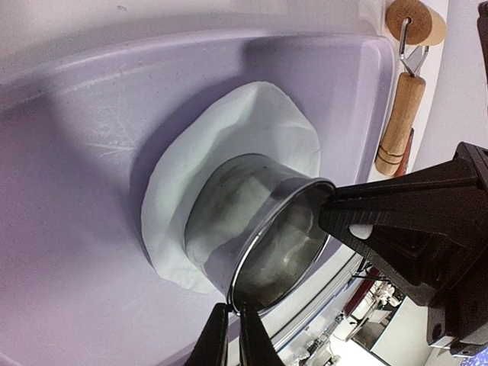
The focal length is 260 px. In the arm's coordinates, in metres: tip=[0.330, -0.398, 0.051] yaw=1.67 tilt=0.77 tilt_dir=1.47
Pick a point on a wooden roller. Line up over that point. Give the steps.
Wooden roller: at (428, 30)
Where the gripper would land: (186, 259)
Gap right in the image ~ 0.192 m
Gap up in the image ~ 0.112 m
Image right, in the arm's axes = (cos(yaw), sin(yaw)) = (cos(1.67), sin(1.67)) = (-0.099, 0.995)
Image up, in the arm's axes = (-sin(yaw), cos(yaw)) = (-0.995, -0.099)
Move = gap right * image right + gap up * image up = 0.192 * (-0.099, 0.995) + 0.112 * (-0.995, -0.099) = (-0.130, 0.180) m
Target = tip + move = (0.330, -0.398) + (-0.130, 0.180) = (0.200, -0.218) m
Distance to move = sqrt((-0.130)**2 + 0.180**2) = 0.222 m
Already lined up (within 0.02 m)? 0.222 >= 0.02, so no
